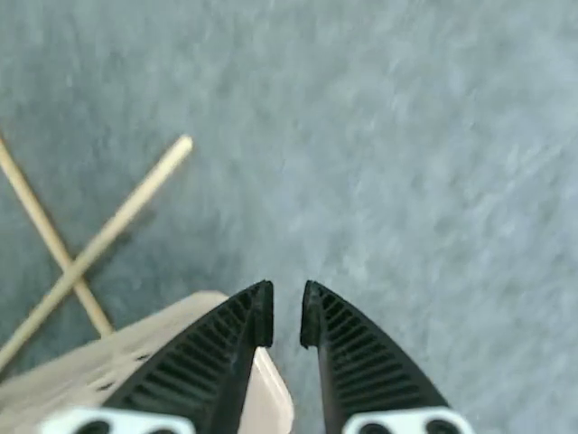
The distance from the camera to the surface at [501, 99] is 16.1 centimetres.
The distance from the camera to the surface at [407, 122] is 16.7 centimetres.
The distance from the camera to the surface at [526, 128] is 16.0 centimetres.
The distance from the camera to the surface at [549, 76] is 15.8 centimetres.
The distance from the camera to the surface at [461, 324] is 17.0 centimetres.
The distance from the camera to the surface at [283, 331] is 18.3 centimetres.
